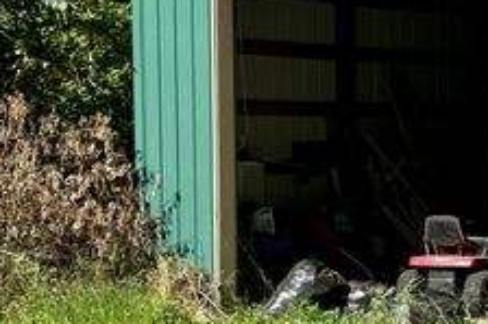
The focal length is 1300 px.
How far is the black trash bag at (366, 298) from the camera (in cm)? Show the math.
Edge pixels: (346, 296), (385, 296)
Real span ≈ 30.7 cm
Apparent span = 385 − 346 = 39 px
Distance from the camera = focal length × real span / apparent span = 1300 × 30.7 / 39 = 1023.3 cm
